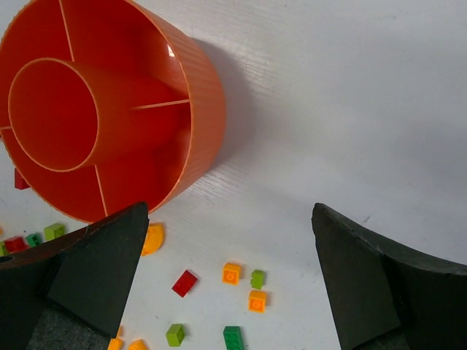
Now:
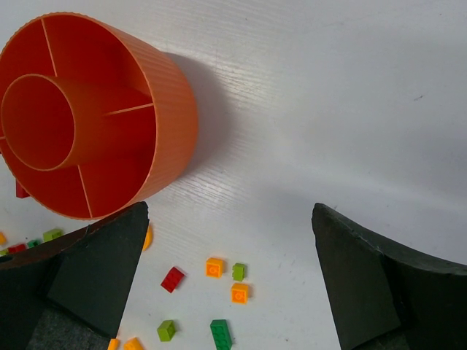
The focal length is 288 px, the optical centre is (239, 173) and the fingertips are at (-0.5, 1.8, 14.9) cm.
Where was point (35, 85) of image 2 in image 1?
[51, 71]
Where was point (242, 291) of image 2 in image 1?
[261, 300]
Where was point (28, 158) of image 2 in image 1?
[38, 155]
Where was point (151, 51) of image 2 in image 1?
[182, 37]
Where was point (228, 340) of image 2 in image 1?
[241, 347]
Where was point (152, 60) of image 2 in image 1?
[185, 48]
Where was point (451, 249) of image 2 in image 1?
out of view
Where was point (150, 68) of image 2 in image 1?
[185, 57]
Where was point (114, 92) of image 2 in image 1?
[139, 82]
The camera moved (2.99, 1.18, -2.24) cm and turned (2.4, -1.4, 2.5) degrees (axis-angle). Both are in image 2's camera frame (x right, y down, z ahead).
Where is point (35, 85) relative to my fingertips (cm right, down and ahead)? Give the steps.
In image 1: (51, 71)
Lens distortion: small
Without the rotation = (51, 71) rotated by (-2.4, 1.4, -2.5) degrees = (59, 94)
Parallax in x = 59 - 35 = 24 px
Pixels from centre = 59 - 239 = -180 px
Depth = (focal length * move right - pixels from centre * move ahead) / parallax = (288 * 2.99 - (-180) * (-2.24)) / 24 = (861.12 - 403.2) / 24 = 457.92 / 24 = 19.1 cm
Right of the camera: about -13.7 cm
Down from the camera: about -5.9 cm
Offset = (right, down, depth) - fingertips = (-13.7, -5.9, 19.1) - (-0.5, 1.8, 14.9) = (-13.2, -7.7, 4.2) cm
Between the fingers? no
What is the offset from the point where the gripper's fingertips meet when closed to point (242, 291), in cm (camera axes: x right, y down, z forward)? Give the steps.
In image 1: (261, 300)
Lens distortion: small
Without the rotation = (261, 300) rotated by (-2.4, 1.4, -2.5) degrees = (275, 314)
Parallax in x = 275 - 242 = 33 px
Pixels from centre = 275 - 239 = 36 px
Depth = (focal length * move right - pixels from centre * move ahead) / parallax = (288 * 2.99 - 36 * (-2.24)) / 33 = (861.12 - (-80.64)) / 33 = 941.76 / 33 = 28.5 cm
Right of the camera = (x - centre x) * depth / focal length = (242 - 239) * 28.5 / 288 = 0.3 cm
Down from the camera = (y - centre y) * depth / focal length = (291 - 173) * 28.5 / 288 = 11.7 cm
Offset = (right, down, depth) - fingertips = (0.3, 11.7, 28.5) - (-0.5, 1.8, 14.9) = (0.8, 9.9, 13.6) cm
Between the fingers? no
